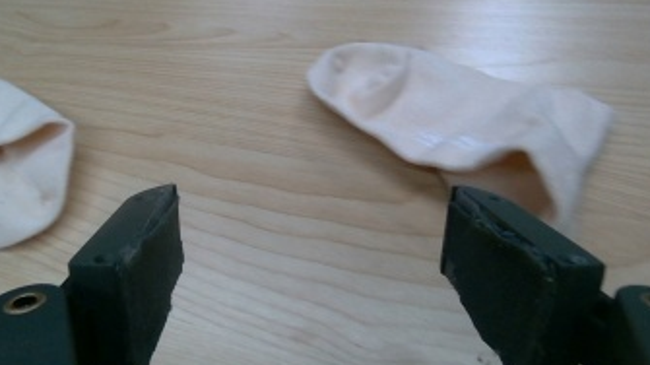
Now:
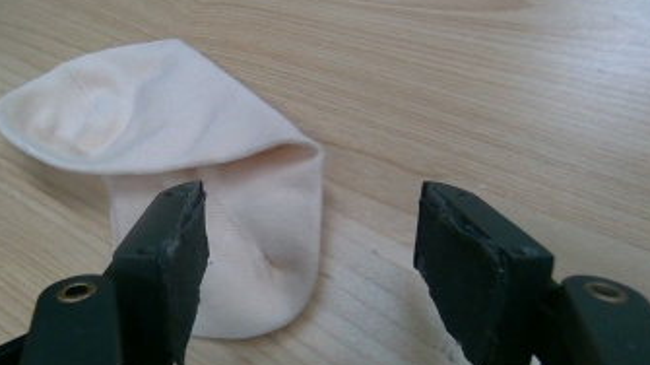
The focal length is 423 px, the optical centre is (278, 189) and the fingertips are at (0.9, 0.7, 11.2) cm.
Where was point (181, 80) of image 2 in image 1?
out of view
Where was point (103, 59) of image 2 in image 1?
out of view
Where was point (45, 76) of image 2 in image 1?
out of view
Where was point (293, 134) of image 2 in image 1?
[54, 117]
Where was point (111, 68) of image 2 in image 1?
out of view
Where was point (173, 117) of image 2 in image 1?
out of view
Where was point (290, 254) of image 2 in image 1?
[51, 189]
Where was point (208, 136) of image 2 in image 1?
[3, 127]
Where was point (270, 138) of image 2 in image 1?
[40, 121]
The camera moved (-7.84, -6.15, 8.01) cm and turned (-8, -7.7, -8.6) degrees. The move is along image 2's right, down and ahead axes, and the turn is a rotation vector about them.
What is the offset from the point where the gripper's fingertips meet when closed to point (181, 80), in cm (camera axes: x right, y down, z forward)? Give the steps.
In image 1: out of view, so can't triangulate
Estimated depth ≈ 16.8 cm
Right of the camera = (x − centre x) × depth ÷ focal length = (181 − 278) × 16.8 ÷ 423 = -3.9 cm
Down from the camera = (y − centre y) × depth ÷ focal length = (80 − 189) × 16.8 ÷ 423 = -4.3 cm
From the fingertips = (right, down, depth) − fingertips = (-3.9, -4.3, 16.8) − (0.9, 0.7, 11.2) = (-4.8, -5.0, 5.6) cm
Would the fingertips close on that exact spot? no
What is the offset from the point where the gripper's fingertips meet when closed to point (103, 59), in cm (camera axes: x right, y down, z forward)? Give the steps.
In image 1: out of view, so can't triangulate
Estimated depth ≈ 18.6 cm
Right of the camera = (x − centre x) × depth ÷ focal length = (103 − 278) × 18.6 ÷ 423 = -7.7 cm
Down from the camera = (y − centre y) × depth ÷ focal length = (59 − 189) × 18.6 ÷ 423 = -5.7 cm
From the fingertips = (right, down, depth) − fingertips = (-7.7, -5.7, 18.6) − (0.9, 0.7, 11.2) = (-8.6, -6.4, 7.4) cm
Would the fingertips close on that exact spot? no
